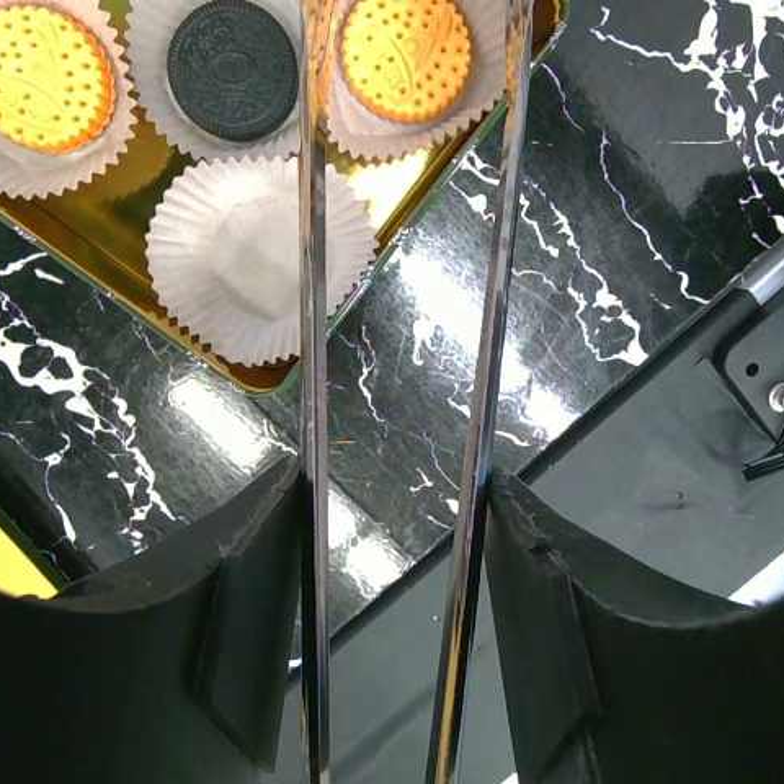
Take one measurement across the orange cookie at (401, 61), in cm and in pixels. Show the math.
Actual size ≈ 4.7 cm
Edge pixels: (343, 61), (471, 61)
Size in the image = 471 − 343 = 128 px
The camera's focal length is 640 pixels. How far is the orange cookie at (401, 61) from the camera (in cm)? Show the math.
Depth = focal length × actual size / size in the image = 640 × 4.7 / 128 = 23.5 cm
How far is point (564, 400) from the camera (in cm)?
28.8
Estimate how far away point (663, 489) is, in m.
0.300
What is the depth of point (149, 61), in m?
0.219
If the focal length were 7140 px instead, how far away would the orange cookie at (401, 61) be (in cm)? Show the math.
Depth = focal length × actual size / size in the image = 7140 × 4.7 / 128 = 262.2 cm
